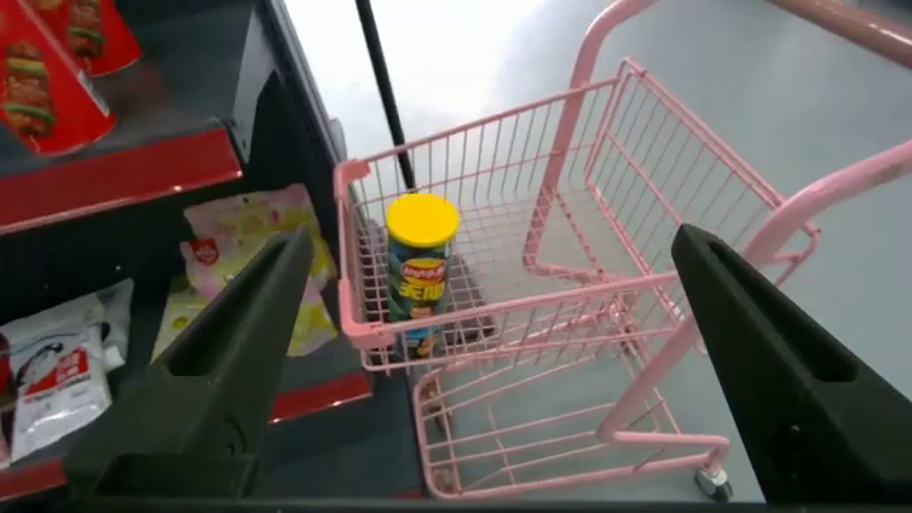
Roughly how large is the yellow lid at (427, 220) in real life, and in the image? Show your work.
Real span: about 6.6 cm
Edge pixels: (388, 216), (458, 224)
Apparent span = sqrt((458 - 388)^2 + (224 - 216)^2) = 70 px
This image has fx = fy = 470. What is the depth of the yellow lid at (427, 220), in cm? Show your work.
Depth = focal length * real span / apparent span = 470 * 6.6 / 70 = 44.3 cm
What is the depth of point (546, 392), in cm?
113.9
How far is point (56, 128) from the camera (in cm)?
35.2
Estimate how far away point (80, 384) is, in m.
0.690
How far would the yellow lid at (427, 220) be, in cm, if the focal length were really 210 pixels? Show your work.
Depth = focal length * real span / apparent span = 210 * 6.6 / 70 = 19.8 cm
